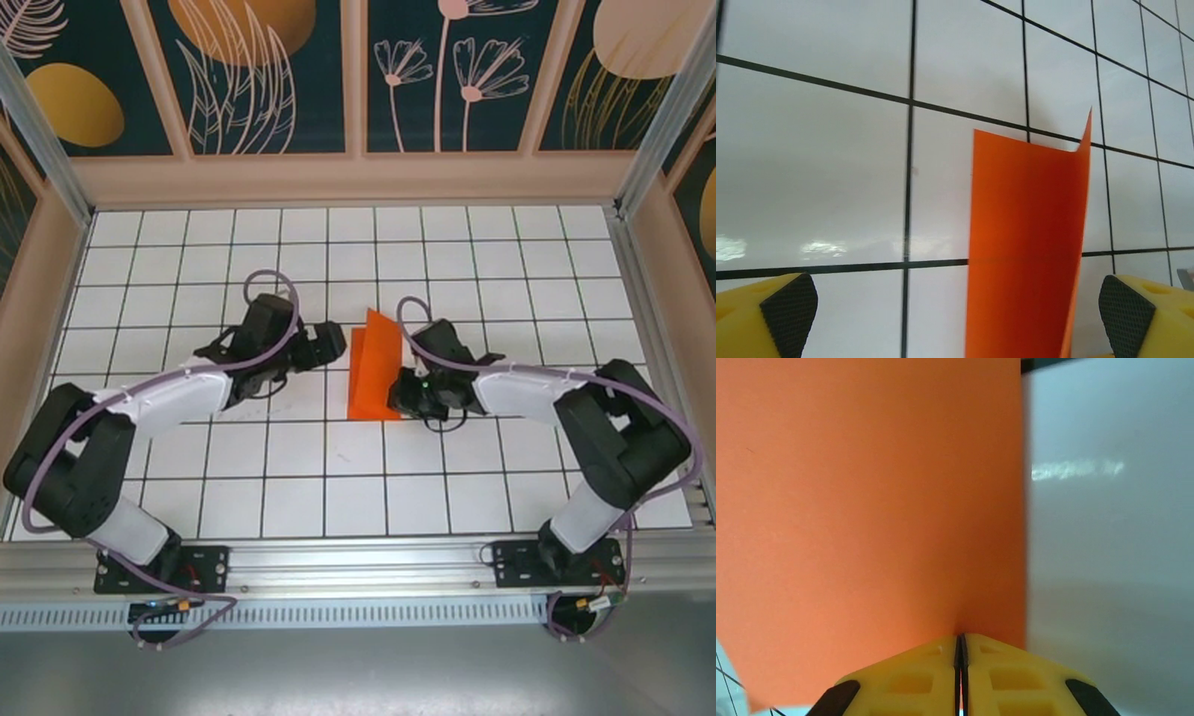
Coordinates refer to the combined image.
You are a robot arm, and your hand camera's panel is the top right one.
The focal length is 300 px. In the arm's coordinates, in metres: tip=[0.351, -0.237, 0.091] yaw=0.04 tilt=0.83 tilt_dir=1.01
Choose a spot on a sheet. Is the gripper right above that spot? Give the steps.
Sheet: pixel (1026, 247)
Spot straight below the gripper: (877, 266)
Gap right in the image ≈ 0.109 m
Gap up in the image ≈ 0.010 m
Image right, in the arm's axes = (cos(yaw), sin(yaw)) = (cos(0.04), sin(0.04)) = (0.999, 0.040)
Image up, in the arm's axes = (-sin(yaw), cos(yaw)) = (-0.040, 0.999)
Move = gap right · image right + gap up · image up = 0.109 · (0.999, 0.040) + 0.010 · (-0.040, 0.999) = (0.108, 0.014) m
New position = tip + move = (0.351, -0.237) + (0.108, 0.014) = (0.459, -0.223) m
Distance to move = √(0.108² + 0.014²) = 0.109 m
Lined up (within 0.02 m)? 0.109 ≥ 0.02, so no
